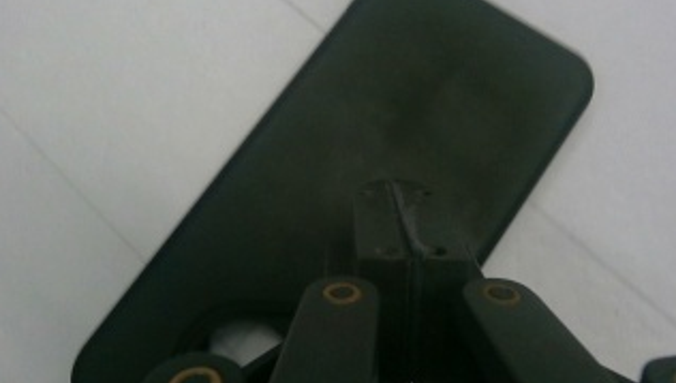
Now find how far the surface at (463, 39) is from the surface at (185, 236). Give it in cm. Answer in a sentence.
The actual distance between the surface at (185, 236) and the surface at (463, 39) is close to 10.2 cm.
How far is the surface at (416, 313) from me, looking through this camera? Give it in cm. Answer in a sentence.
The surface at (416, 313) has a depth from the camera of 7.6 cm.
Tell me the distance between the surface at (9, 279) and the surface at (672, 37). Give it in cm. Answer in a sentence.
distance from the surface at (9, 279) to the surface at (672, 37) is roughly 22.2 cm
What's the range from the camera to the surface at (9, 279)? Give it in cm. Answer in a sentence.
The surface at (9, 279) lies at roughly 14.4 cm from the camera.
